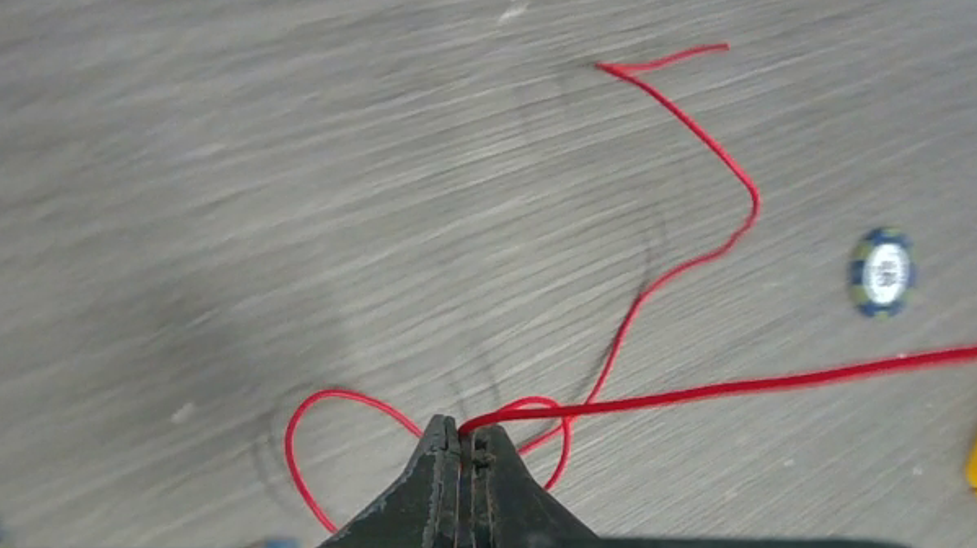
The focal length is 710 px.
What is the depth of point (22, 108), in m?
0.16
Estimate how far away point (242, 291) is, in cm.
19.0
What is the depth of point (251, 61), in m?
0.18
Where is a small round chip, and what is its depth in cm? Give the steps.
Pixel: (883, 263)
Opposite edges: (883, 227), (883, 315)
Size in pixels = 315 − 227 = 88 px
Real size ≈ 3.9 cm
Distance from the camera = focal length × real size / size in pixels = 710 × 3.9 / 88 = 31.5 cm
